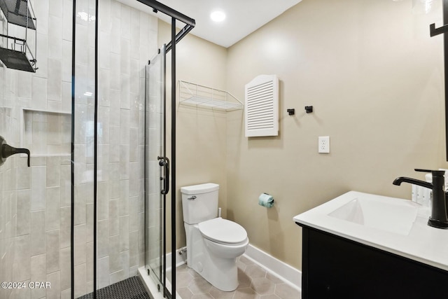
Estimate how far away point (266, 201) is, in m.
1.90
